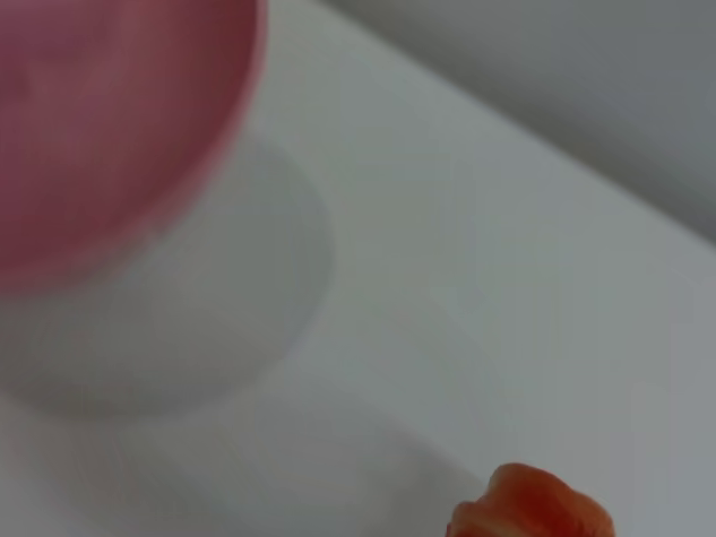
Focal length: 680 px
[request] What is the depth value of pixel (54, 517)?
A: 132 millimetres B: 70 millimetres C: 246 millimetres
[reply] C
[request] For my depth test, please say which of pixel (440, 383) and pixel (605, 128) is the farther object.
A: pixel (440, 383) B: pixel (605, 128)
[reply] B
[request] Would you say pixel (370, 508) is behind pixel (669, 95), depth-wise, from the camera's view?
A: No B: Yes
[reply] A
